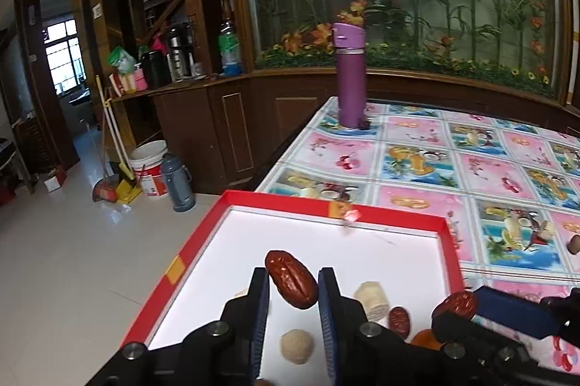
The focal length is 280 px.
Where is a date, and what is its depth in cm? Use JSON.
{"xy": [295, 283], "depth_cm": 11.4}
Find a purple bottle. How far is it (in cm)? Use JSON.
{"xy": [348, 36], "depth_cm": 45.2}
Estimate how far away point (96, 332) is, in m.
0.96
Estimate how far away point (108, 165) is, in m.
2.04
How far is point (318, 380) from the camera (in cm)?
17.6
